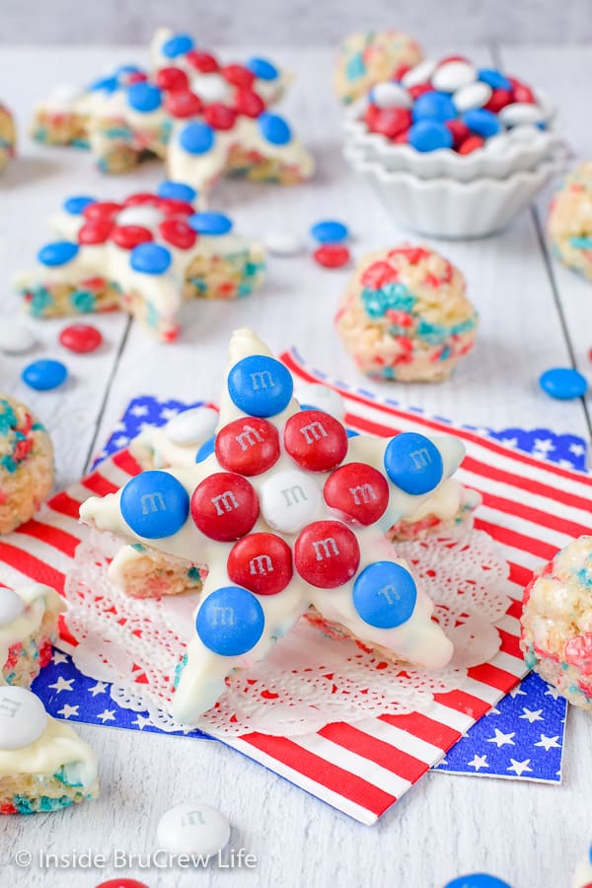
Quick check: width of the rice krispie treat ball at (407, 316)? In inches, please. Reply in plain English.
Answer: Something like 1.6 in.
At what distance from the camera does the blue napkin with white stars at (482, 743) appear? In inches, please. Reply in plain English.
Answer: It's 14.5 in away.
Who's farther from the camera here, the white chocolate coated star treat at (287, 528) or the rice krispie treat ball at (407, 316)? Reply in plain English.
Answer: That's the rice krispie treat ball.
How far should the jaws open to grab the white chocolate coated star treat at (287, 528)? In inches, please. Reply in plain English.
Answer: 3.1 in or so.
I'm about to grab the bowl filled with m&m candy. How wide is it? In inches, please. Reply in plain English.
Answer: I'd estimate 2.6 in.
